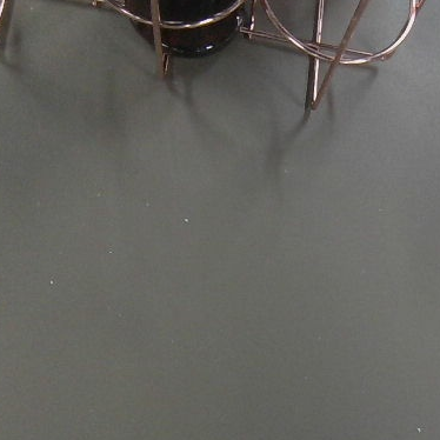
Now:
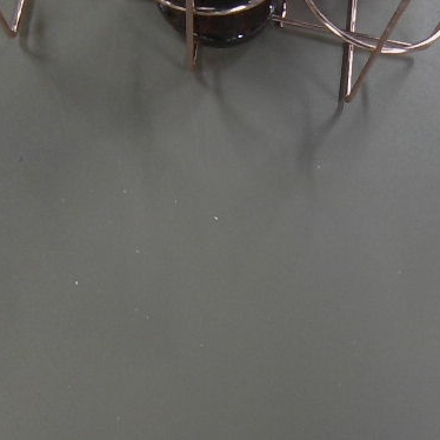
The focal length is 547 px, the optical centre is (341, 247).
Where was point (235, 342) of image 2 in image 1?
[205, 339]
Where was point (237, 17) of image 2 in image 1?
[204, 29]
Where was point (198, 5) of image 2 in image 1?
[165, 19]
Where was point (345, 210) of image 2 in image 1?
[311, 212]
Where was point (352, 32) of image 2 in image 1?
[316, 42]
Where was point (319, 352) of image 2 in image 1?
[286, 347]
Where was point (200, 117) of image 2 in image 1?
[171, 124]
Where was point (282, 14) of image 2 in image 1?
[251, 26]
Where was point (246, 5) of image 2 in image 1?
[212, 18]
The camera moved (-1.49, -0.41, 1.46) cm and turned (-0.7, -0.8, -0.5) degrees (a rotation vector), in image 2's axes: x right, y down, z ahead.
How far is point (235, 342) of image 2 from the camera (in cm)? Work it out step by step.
Match in image 1: (205, 339)
Lens distortion: small
Without the rotation = (205, 339) rotated by (0.7, 0.8, 0.5) degrees = (213, 331)
Parallax in x = 213 − 235 = -22 px
Pixels from centre = 213 − 341 = -128 px
Depth = (focal length × move right − pixels from centre × move ahead) ÷ parallax = (547 × (-1.49) − (-128) × 1.46) ÷ (-22) = (-815.03 − (-186.88)) ÷ (-22) = -628.15 ÷ (-22) = 28.6 cm
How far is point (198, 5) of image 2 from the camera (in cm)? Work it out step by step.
Match in image 1: (165, 19)
Lens distortion: small
Without the rotation = (165, 19) rotated by (0.7, 0.8, 0.5) degrees = (175, 11)
Parallax in x = 175 − 198 = -23 px
Pixels from centre = 175 − 341 = -166 px
Depth = (focal length × move right − pixels from centre × move ahead) ÷ parallax = (547 × (-1.49) − (-166) × 1.46) ÷ (-23) = (-815.03 − (-242.36)) ÷ (-23) = -572.67 ÷ (-23) = 24.9 cm
